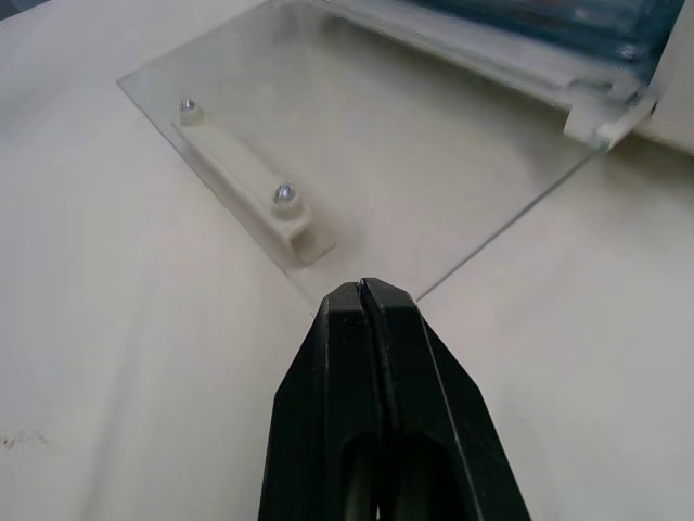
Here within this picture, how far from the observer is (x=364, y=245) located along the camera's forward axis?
0.191 m

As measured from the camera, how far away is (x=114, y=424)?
0.539 feet

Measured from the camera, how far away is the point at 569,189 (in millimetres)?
181

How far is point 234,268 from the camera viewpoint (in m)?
0.201

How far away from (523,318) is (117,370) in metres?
0.164

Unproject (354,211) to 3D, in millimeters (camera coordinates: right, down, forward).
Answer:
(6, -22, 205)

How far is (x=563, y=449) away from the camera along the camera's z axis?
0.127 m

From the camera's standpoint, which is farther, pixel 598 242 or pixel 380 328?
pixel 598 242

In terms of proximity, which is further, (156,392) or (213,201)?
(213,201)

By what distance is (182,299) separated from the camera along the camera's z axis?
197 mm

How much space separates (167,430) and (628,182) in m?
0.208

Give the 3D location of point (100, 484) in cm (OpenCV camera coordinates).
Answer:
(-8.6, 8.1, 15.1)

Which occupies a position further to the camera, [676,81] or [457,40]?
[457,40]

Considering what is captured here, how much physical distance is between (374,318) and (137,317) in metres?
0.157

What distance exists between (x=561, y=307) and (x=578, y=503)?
63mm

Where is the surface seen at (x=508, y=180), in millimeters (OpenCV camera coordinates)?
(74, -35, 191)

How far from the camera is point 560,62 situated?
0.599ft

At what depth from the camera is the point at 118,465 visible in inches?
6.07

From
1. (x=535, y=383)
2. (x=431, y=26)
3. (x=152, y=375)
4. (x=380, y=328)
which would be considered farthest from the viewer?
(x=431, y=26)

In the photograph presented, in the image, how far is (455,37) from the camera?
0.681 ft

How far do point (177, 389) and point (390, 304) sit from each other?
4.95 inches

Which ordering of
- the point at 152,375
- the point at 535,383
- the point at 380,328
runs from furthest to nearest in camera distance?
the point at 152,375 → the point at 535,383 → the point at 380,328

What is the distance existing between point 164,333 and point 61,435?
0.053 m
